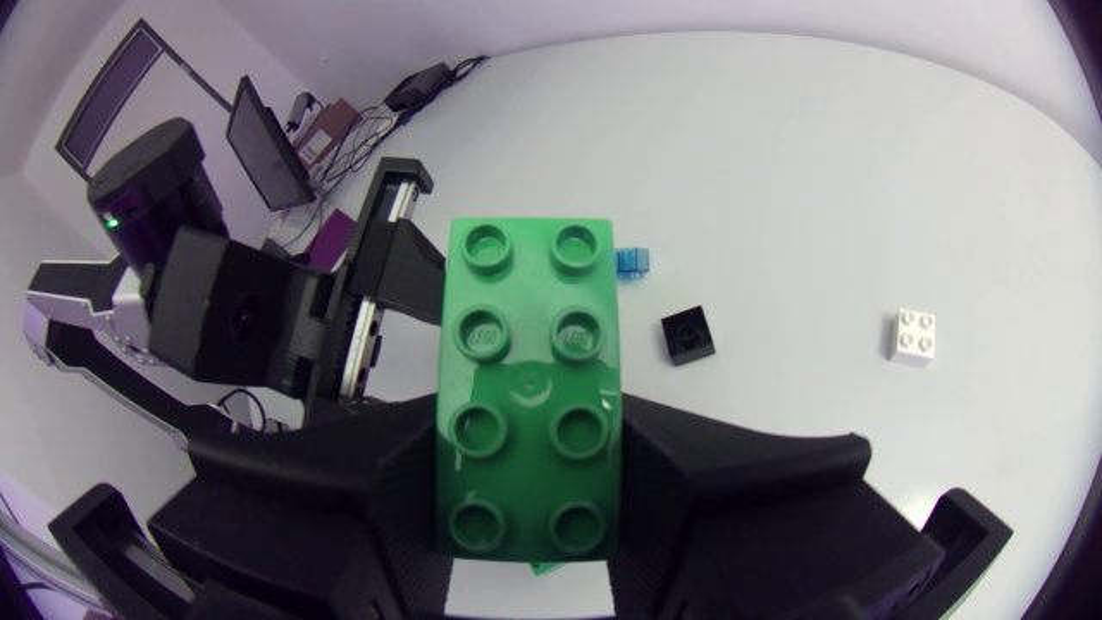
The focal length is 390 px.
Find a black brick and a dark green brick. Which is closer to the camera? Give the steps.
Black brick: pixel (689, 333), depth ≈ 25.4 cm
Dark green brick: pixel (526, 405), depth ≈ 7.8 cm
Comparison: 7.8 < 25.4
Closer: dark green brick
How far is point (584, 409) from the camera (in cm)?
7.5
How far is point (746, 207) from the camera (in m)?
0.30
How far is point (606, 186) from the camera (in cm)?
40.1
